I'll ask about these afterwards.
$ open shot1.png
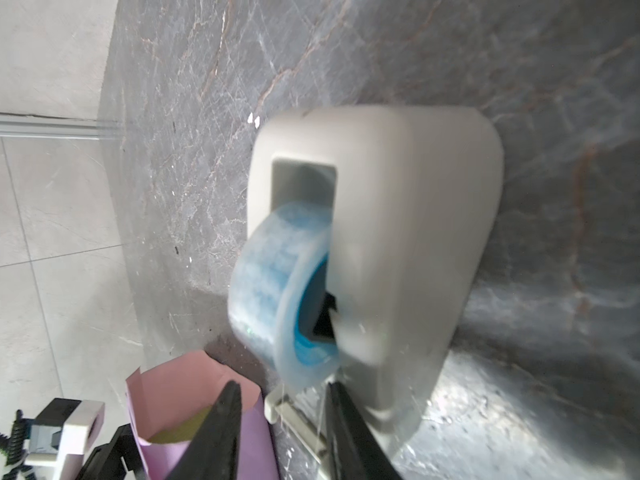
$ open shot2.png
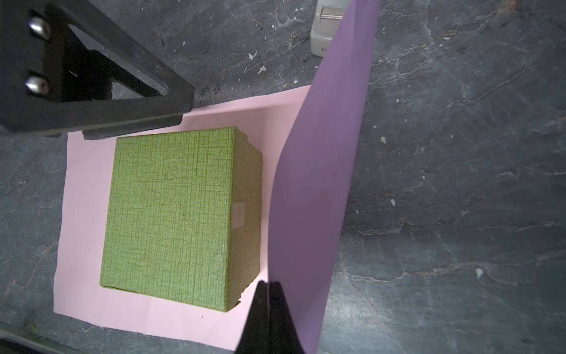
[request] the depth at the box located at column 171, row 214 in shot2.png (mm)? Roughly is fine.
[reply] 165
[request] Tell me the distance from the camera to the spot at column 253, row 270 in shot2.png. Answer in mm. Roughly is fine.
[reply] 195
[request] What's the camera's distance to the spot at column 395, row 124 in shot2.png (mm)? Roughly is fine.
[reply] 191
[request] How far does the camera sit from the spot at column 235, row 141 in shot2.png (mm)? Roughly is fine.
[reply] 157
